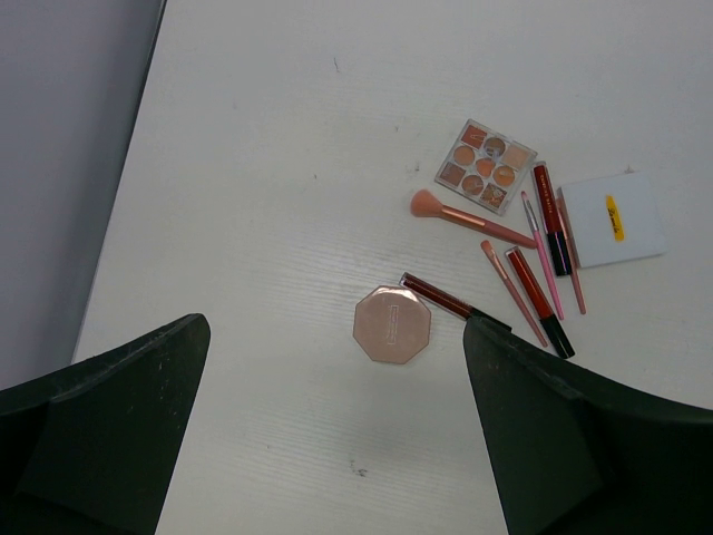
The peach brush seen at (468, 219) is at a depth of 386 millimeters.
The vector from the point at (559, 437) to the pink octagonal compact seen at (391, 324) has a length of 277 millimeters.
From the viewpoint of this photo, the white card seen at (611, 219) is 372 millimeters away.
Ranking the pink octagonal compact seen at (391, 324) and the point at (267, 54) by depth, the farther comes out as the point at (267, 54).
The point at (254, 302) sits 400 millimeters from the camera.
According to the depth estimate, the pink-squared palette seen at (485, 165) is 393 millimeters from the camera.
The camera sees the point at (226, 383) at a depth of 392 millimeters.
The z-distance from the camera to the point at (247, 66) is 434 millimeters.
